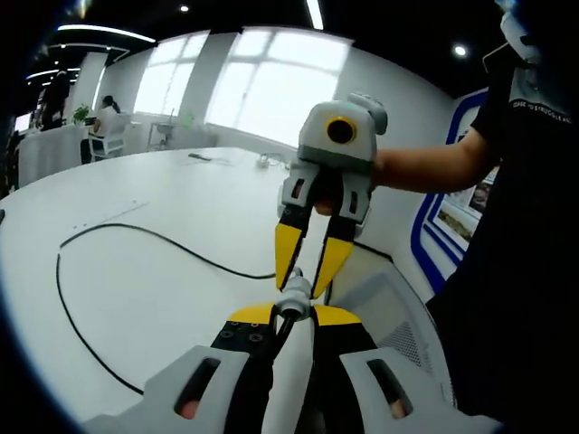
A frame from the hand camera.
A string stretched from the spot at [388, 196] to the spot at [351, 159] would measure 236.0 cm.
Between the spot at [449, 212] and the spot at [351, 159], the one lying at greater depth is the spot at [449, 212].
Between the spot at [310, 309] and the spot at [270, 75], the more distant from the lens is the spot at [270, 75].
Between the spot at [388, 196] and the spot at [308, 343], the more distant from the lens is the spot at [388, 196].
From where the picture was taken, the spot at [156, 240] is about 36.4 cm away.
